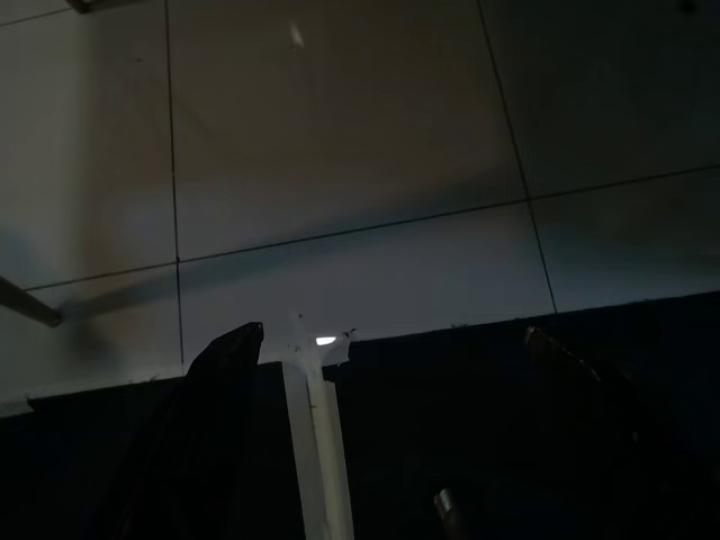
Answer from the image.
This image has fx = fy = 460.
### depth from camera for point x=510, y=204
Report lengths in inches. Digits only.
21.6

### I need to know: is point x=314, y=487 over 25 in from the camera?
No

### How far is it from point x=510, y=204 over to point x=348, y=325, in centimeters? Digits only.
24.1

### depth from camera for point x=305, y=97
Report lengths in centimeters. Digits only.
62.2

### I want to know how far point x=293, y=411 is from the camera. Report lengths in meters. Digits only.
0.500

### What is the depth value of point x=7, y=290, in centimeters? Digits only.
47.6

